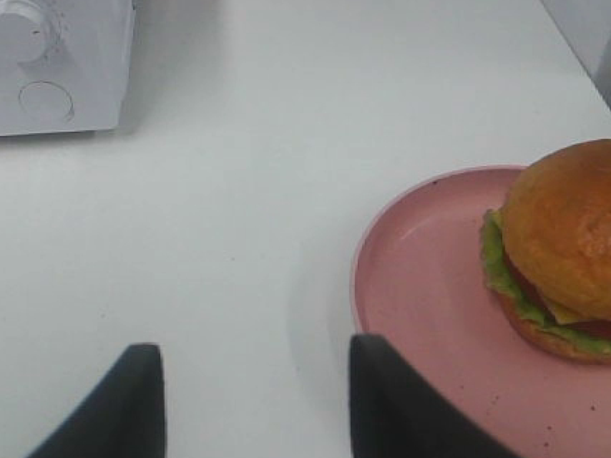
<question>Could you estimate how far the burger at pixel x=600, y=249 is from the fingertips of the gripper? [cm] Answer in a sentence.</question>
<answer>It measures 27.9 cm.</answer>
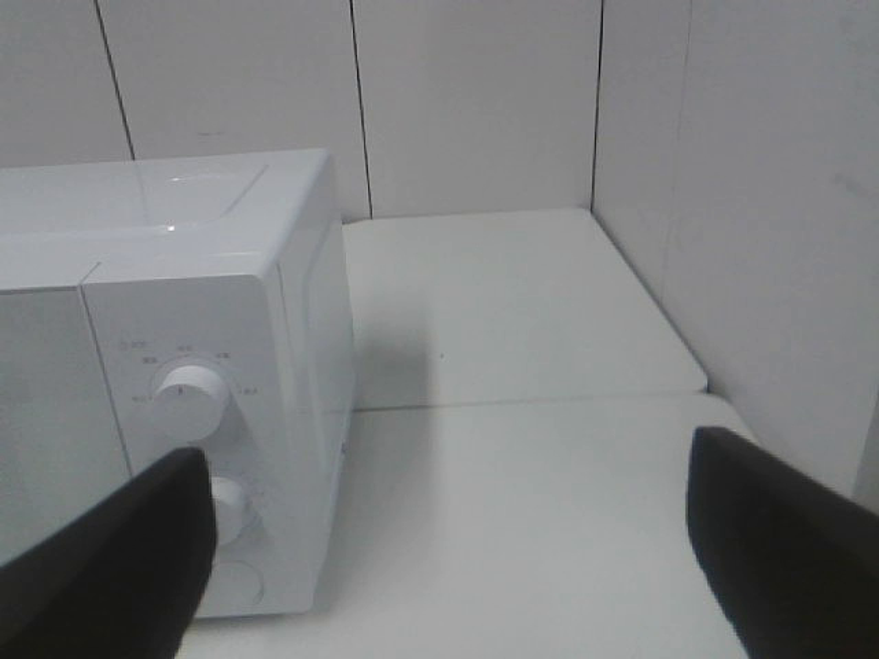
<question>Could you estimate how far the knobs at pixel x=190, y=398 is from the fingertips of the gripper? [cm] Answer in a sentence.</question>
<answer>It measures 19.5 cm.</answer>
